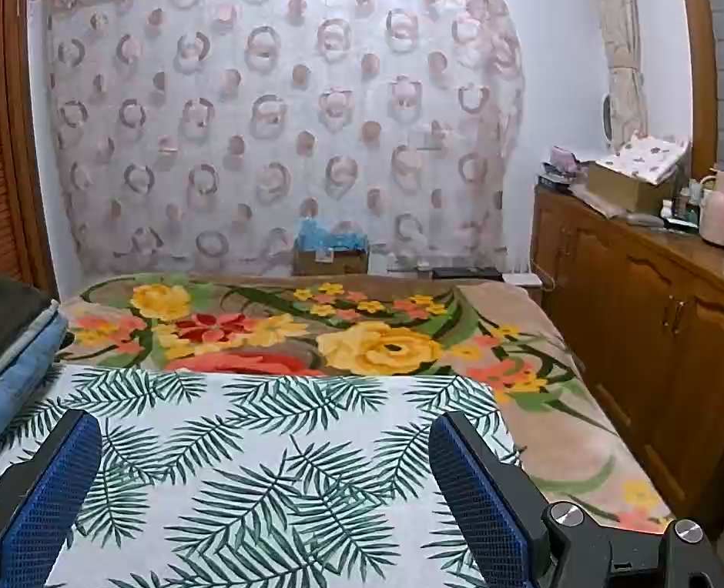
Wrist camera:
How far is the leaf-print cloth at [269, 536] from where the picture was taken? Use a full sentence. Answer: The distance between the camera and the leaf-print cloth at [269, 536] comes out to 0.34 m.
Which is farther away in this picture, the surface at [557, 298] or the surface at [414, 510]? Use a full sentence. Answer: Of the surface at [557, 298] and the surface at [414, 510], the camera is farther from the surface at [557, 298].
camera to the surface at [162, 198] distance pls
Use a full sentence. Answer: From the lens, the surface at [162, 198] is about 2.14 m away.
